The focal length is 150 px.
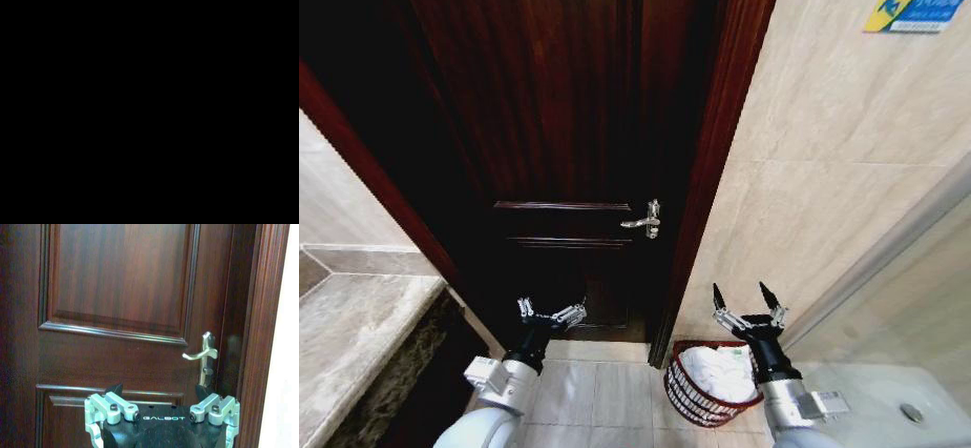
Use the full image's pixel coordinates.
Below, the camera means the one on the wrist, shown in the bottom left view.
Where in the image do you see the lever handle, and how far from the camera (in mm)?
(202, 356), 461 mm

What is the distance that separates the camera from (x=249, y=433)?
421 millimetres

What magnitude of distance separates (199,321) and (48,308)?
45.8cm

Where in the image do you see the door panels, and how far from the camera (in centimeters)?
[117,280], 45.2 centimeters

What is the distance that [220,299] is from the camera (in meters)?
0.505

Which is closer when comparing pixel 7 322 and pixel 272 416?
pixel 7 322

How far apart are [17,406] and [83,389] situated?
184mm

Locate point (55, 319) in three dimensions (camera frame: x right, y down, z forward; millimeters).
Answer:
(-277, -39, 432)

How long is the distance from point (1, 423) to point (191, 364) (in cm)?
57.6

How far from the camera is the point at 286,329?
0.446 metres

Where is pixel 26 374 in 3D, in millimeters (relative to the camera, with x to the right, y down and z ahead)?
(-358, 79, 429)

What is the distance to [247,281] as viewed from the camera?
1.399 feet

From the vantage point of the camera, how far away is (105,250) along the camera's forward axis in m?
0.440

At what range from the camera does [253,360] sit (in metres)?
0.415

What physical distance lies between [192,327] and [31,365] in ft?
1.609

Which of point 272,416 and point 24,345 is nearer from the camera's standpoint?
point 24,345

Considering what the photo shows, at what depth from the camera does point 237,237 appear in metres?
0.469

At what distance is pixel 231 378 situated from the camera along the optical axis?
459 mm
